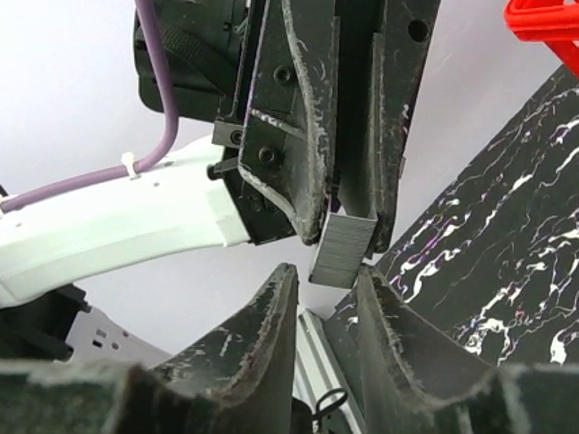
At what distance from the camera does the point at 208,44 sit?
264mm

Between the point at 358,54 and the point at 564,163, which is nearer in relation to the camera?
the point at 358,54

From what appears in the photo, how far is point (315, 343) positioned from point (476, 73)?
45.0 centimetres

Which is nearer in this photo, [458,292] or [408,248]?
[458,292]

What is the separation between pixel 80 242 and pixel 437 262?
0.46 metres

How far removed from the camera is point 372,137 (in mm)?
153

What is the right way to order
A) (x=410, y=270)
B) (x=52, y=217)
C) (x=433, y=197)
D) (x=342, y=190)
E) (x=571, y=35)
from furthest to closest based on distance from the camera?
(x=433, y=197), (x=410, y=270), (x=571, y=35), (x=52, y=217), (x=342, y=190)

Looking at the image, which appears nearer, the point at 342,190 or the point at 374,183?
the point at 374,183

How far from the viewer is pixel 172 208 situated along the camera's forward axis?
32.5 cm

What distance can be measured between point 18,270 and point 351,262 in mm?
279

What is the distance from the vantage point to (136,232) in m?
0.34

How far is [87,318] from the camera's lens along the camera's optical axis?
0.43 meters

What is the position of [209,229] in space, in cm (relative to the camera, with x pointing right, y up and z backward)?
(-4.8, -0.8, -32.8)

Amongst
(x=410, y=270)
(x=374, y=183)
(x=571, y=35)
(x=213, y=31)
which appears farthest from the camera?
(x=410, y=270)

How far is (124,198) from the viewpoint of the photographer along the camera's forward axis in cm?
33.0

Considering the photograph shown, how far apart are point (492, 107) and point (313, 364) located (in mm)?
451

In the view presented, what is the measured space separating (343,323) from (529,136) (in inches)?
14.27

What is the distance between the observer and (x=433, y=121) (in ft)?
2.45

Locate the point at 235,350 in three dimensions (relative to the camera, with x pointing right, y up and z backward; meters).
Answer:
(-0.009, -0.022, -0.087)

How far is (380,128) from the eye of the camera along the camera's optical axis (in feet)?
0.50

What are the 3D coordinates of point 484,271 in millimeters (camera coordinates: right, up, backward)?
(226, -64, -598)

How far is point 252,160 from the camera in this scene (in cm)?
19.7

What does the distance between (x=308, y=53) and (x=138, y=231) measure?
209mm
